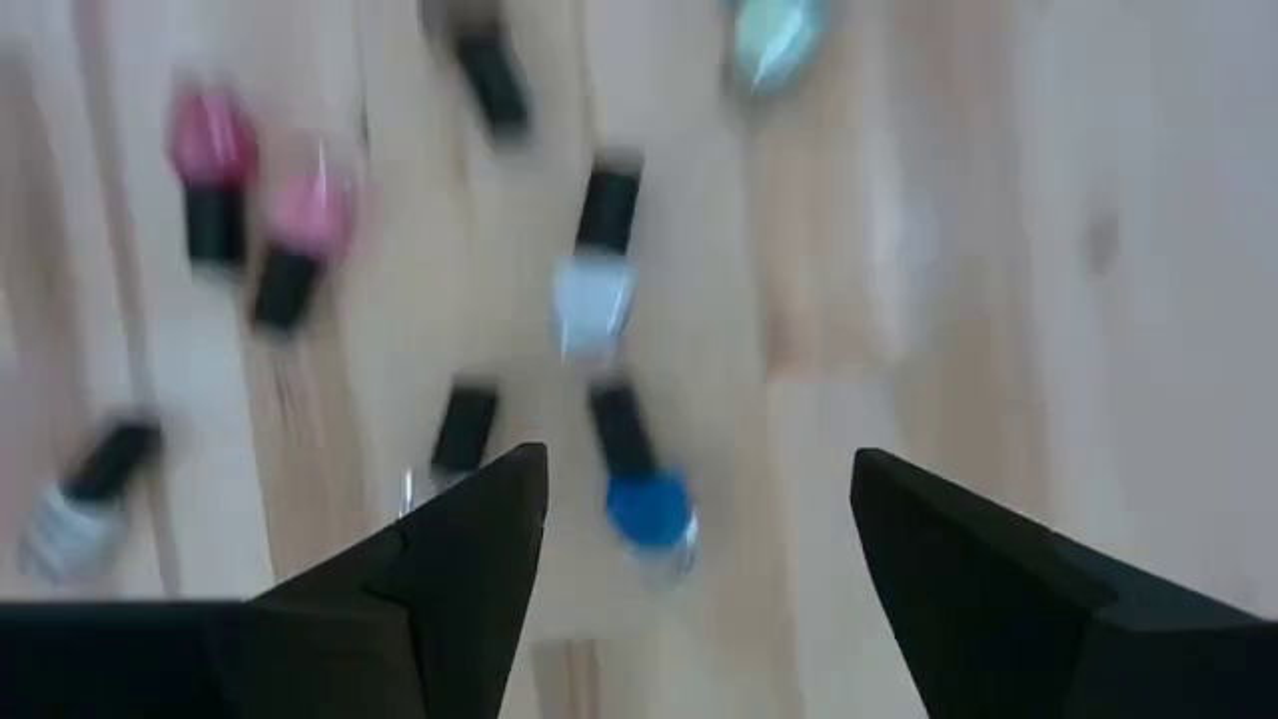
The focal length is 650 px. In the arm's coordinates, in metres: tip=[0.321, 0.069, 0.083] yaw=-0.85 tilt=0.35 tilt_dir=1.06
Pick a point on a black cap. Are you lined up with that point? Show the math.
Black cap: at (126, 448)
Where the gripper would land: (706, 410)
Gap right in the picture ≈ -0.205 m
Gap up in the picture ≈ -0.017 m
Picture right, in the arm's axes = (cos(yaw), sin(yaw)) = (cos(-0.85), sin(-0.85)) = (0.660, -0.751)
Picture up, in the arm's axes = (-sin(yaw), cos(yaw)) = (0.751, 0.660)
Move = gap right * picture right + gap up * picture up = -0.205 * (0.660, -0.751) + (-0.017) * (0.751, 0.660) = (-0.148, 0.143) m
New position = tip + move = (0.321, 0.069) + (-0.148, 0.143) = (0.173, 0.212) m
Length of the move = sqrt((-0.148)^2 + 0.143^2) = 0.206 m
Lined up (within 0.02 m)? 0.206 >= 0.02, so no
